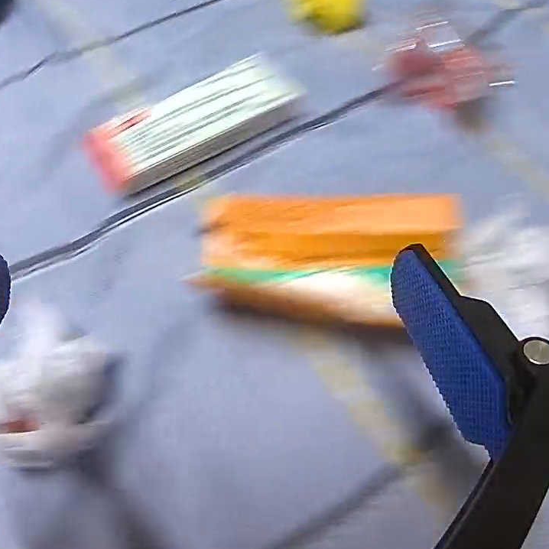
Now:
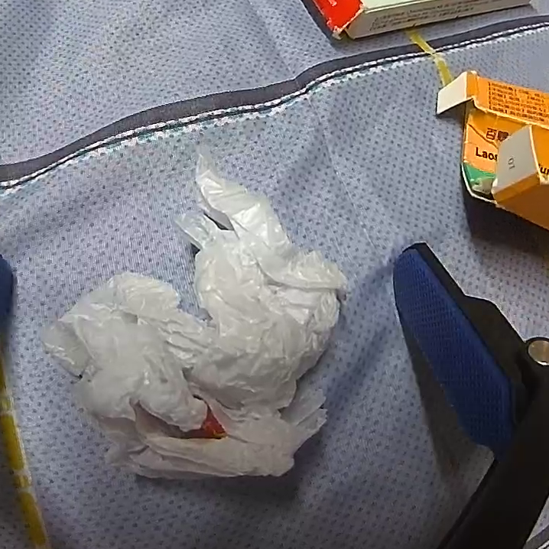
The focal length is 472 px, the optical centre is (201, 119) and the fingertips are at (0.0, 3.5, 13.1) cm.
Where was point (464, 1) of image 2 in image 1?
[222, 138]
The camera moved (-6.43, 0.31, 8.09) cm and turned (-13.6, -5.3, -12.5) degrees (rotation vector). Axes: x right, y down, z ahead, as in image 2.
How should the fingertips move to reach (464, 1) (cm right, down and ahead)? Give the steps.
Same point in image 1: (222, 138)
Lens distortion: too large to triangulate
Depth by eye: about 15.6 cm
Right of the camera: about 10.0 cm
Down from the camera: about -4.5 cm
Offset = (right, down, depth) - fingertips = (10.0, -4.5, 15.6) - (0.0, 3.5, 13.1) = (10.0, -8.0, 2.5) cm
If I closed now, would that point be between the fingertips? no
